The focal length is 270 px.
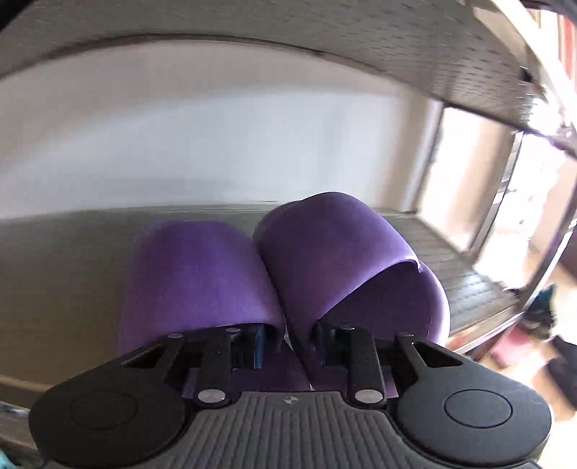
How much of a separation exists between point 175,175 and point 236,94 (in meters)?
0.18

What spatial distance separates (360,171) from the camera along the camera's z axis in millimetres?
547

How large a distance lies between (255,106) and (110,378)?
0.46 meters

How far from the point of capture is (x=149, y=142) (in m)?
0.38

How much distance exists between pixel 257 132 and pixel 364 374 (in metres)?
0.46

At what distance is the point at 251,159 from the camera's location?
0.46 m

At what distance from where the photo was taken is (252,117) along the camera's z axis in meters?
0.42

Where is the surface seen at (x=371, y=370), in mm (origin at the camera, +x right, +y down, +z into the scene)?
(21, 32, 64)

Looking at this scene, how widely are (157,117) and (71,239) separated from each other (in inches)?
10.33

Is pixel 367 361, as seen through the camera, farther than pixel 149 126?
No

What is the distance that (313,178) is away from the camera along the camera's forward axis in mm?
523

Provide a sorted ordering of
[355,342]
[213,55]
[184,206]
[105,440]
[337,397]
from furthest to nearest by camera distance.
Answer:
1. [184,206]
2. [213,55]
3. [355,342]
4. [337,397]
5. [105,440]

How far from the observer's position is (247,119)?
419 mm

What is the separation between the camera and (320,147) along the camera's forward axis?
491 millimetres

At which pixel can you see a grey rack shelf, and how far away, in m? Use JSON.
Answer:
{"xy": [72, 252], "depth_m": 0.323}

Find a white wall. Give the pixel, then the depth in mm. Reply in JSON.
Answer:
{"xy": [216, 137], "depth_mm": 419}

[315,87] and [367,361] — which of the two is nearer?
[367,361]

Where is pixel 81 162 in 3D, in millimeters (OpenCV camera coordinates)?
(-379, -160, 345)

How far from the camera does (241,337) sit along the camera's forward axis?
0.296 ft
